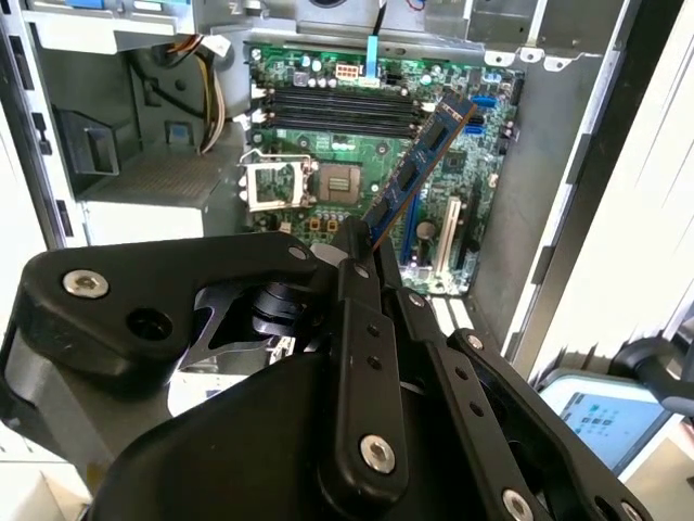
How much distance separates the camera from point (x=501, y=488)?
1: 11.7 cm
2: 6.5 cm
2
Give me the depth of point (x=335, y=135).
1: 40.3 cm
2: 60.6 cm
1
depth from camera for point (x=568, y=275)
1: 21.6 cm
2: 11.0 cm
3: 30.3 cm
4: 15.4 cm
3
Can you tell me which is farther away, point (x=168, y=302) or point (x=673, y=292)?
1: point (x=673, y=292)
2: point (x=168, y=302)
1
